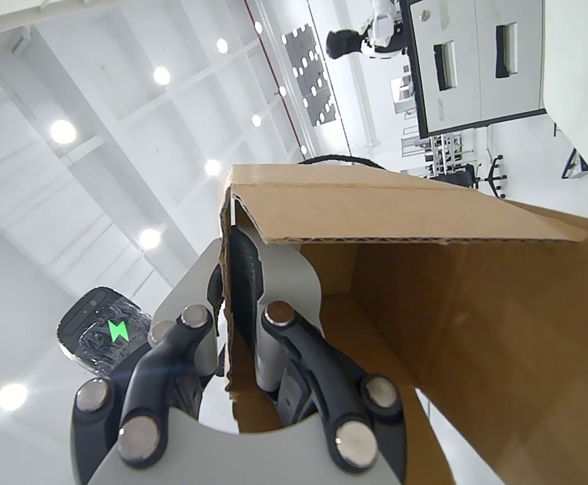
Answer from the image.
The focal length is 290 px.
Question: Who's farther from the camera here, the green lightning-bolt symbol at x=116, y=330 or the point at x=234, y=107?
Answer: the point at x=234, y=107

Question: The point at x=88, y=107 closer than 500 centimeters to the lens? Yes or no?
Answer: yes

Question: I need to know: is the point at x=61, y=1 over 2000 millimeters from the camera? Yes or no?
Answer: yes

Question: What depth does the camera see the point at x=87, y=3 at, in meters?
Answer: That's 3.366 meters.

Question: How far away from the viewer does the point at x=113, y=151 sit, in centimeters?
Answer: Looks like 363.9 centimeters.

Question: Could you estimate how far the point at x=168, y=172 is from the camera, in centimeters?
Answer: Estimated at 438.2 centimeters.

